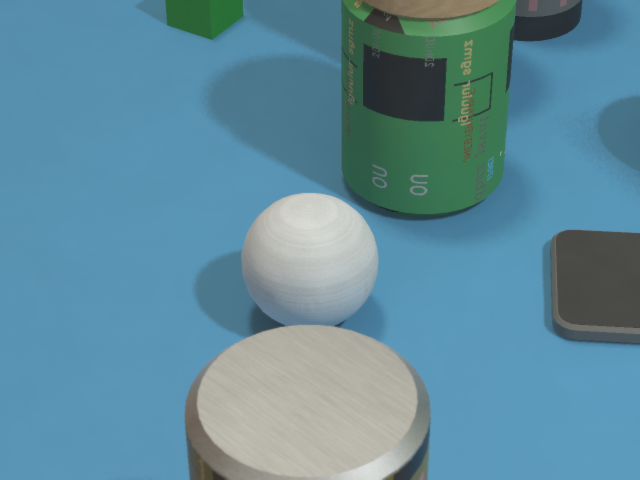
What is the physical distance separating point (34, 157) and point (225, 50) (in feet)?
0.433

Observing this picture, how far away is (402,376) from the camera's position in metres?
0.483

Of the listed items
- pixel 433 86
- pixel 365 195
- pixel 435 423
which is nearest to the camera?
pixel 435 423

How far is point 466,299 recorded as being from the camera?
26.87 inches

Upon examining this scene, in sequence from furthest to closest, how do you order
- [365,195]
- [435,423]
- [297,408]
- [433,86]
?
[365,195], [433,86], [435,423], [297,408]

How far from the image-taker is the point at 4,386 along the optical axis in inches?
25.29

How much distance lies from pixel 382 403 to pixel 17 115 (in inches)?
15.14

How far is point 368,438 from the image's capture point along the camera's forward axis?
1.516 feet

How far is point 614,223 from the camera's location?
72.4cm

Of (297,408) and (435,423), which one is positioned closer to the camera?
(297,408)

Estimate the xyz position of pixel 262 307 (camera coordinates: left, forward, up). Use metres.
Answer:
(0.023, 0.650, -0.028)

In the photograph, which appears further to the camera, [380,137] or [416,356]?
[380,137]

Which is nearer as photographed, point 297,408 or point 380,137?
point 297,408

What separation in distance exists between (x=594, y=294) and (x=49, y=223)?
0.248 meters

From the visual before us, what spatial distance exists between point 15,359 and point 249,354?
0.637 ft

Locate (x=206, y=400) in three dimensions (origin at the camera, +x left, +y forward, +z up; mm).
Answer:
(34, 476, -48)

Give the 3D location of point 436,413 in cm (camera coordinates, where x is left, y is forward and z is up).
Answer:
(-4.6, 62.7, -6.8)

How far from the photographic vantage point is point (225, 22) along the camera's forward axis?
0.862m

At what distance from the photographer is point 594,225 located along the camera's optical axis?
723mm

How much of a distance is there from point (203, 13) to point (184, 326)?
0.238 meters

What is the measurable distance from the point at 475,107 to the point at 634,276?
0.100 m

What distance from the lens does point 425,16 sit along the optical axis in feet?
2.172

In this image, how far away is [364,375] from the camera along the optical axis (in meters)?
0.484
